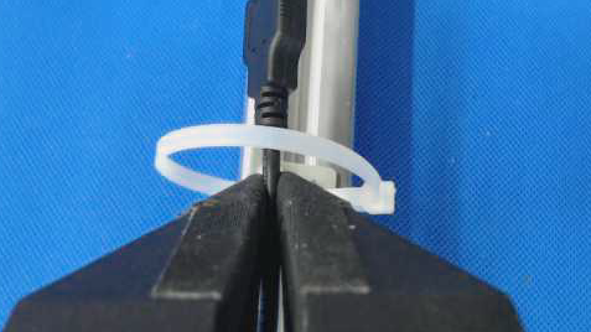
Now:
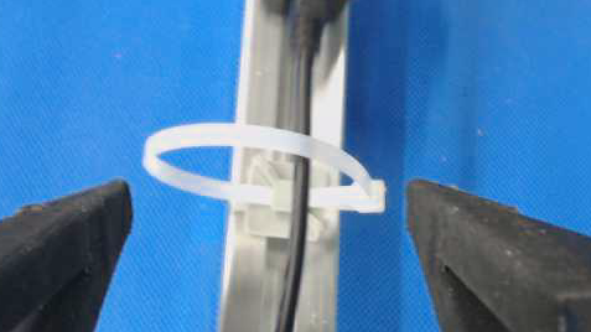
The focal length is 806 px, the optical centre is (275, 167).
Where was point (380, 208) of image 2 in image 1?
[390, 210]
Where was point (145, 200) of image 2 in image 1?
[155, 199]
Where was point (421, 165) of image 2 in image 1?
[430, 165]
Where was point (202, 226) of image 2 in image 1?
hidden
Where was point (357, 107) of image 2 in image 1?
[366, 107]
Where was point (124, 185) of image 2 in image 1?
moved
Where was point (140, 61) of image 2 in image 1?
[149, 61]
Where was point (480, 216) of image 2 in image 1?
on the gripper
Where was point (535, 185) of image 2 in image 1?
[545, 185]
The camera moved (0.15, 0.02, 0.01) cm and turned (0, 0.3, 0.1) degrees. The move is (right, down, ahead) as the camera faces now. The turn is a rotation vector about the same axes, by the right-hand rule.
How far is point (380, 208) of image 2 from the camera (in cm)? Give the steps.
Match in image 1: (390, 210)
Lens distortion: small
Corrected for the turn = (390, 210) rotated by (0, -0.3, -0.1) degrees = (386, 210)
Disparity in x = 386 - 380 = 6 px, too small to triangulate
Estimated depth ≈ 19.9 cm
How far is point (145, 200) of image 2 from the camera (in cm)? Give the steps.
Match in image 1: (155, 199)
Lens distortion: small
Corrected for the turn = (155, 199) rotated by (0, -0.3, -0.1) degrees = (151, 199)
Disparity in x = 151 - 145 = 6 px, too small to triangulate
Estimated depth ≈ 23.7 cm
